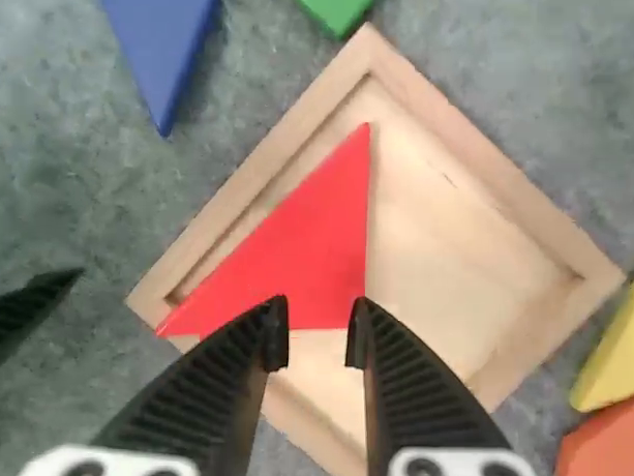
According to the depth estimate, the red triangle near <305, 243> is 6.4 inches from the camera.
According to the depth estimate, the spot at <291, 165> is 6.3 inches from the camera.
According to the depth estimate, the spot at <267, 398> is 6.7 inches from the camera.
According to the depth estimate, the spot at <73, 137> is 6.0 inches from the camera.
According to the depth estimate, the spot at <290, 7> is 6.2 inches from the camera.
